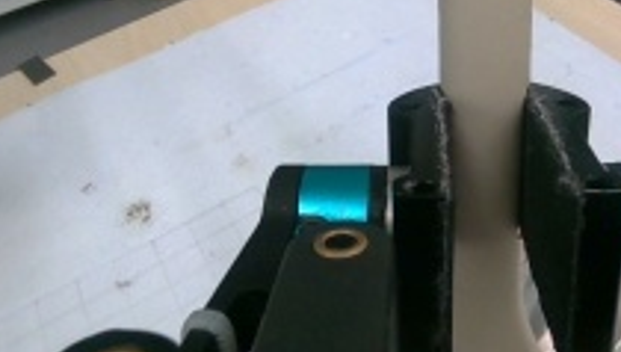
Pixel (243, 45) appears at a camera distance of 55.2 centimeters.
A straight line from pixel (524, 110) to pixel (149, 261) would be 34.9 centimeters long.
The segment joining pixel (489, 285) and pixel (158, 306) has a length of 30.6 centimeters.
